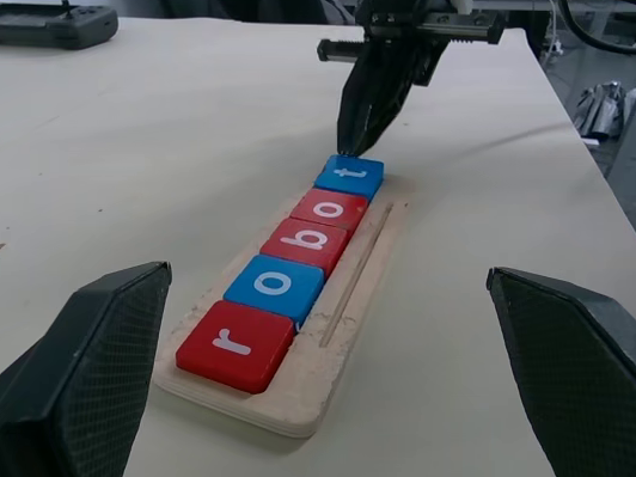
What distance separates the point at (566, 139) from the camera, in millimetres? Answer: Around 348 mm.
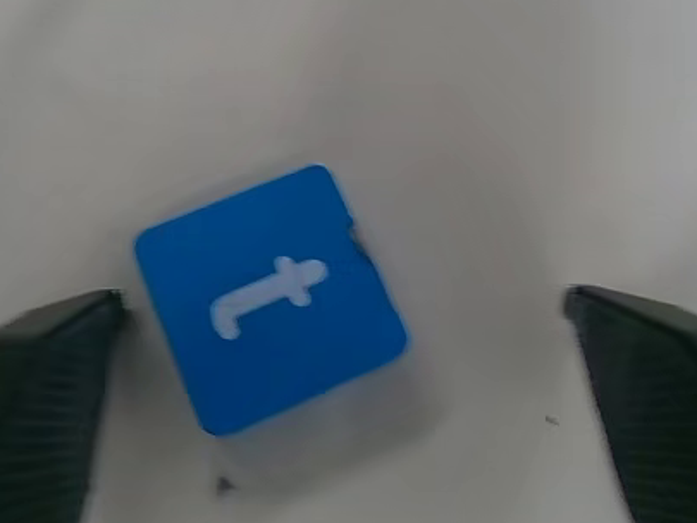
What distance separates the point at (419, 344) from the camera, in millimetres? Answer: Around 112 mm.
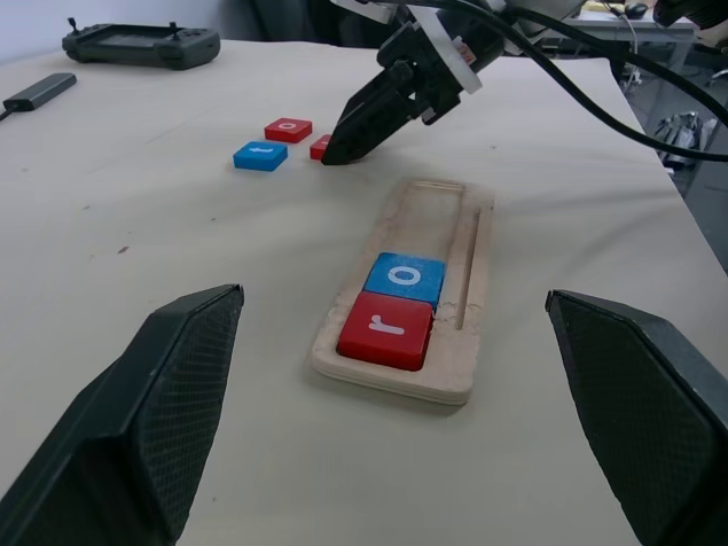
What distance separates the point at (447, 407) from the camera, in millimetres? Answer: Around 155 mm.
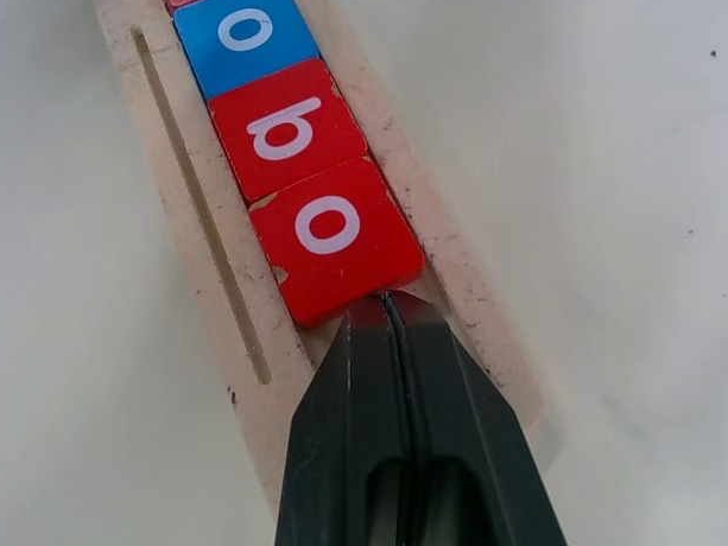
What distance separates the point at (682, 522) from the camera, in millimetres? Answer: Around 98 mm.
